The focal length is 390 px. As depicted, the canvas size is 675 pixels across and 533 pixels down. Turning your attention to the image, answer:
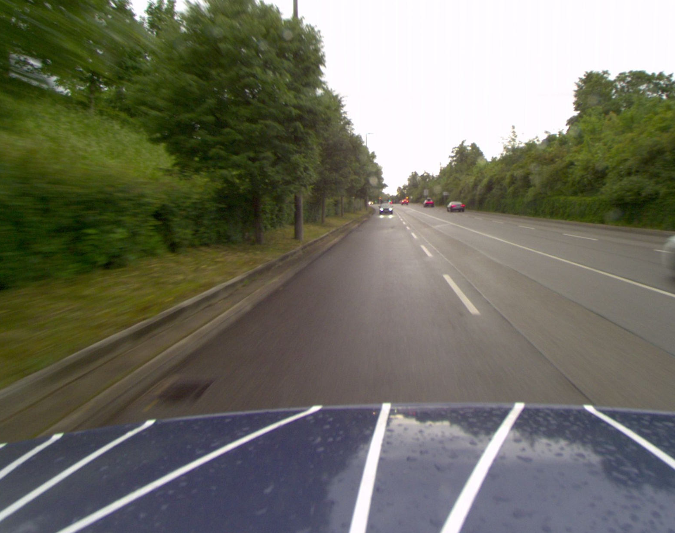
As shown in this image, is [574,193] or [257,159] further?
[574,193]

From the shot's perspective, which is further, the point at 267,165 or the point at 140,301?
the point at 267,165

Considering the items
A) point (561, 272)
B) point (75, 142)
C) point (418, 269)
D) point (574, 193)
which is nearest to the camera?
point (561, 272)

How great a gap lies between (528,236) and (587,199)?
8642mm

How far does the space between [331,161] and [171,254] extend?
13.3m

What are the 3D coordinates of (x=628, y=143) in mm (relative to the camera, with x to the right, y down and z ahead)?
(13600, -5635, 16164)

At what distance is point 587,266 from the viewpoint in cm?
862

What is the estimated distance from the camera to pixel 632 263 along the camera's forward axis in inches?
346

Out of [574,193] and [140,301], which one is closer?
[140,301]

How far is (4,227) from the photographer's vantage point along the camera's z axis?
470cm

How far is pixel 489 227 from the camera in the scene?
21.5m

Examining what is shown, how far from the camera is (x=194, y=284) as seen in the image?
7.14 m

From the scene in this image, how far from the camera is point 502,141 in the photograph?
134ft

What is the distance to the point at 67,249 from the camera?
19.8ft

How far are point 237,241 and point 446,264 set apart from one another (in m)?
5.61

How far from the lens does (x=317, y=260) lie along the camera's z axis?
453 inches

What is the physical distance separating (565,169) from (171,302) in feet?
89.3

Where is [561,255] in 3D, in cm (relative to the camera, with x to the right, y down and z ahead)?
(649, -30, 1066)

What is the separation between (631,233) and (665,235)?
1.38 metres

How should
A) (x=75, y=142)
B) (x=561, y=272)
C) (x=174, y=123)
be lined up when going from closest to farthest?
(x=561, y=272)
(x=174, y=123)
(x=75, y=142)

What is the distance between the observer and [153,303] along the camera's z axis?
5.94m

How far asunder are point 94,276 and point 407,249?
30.6 feet

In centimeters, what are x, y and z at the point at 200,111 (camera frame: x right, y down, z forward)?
(-312, -362, 920)
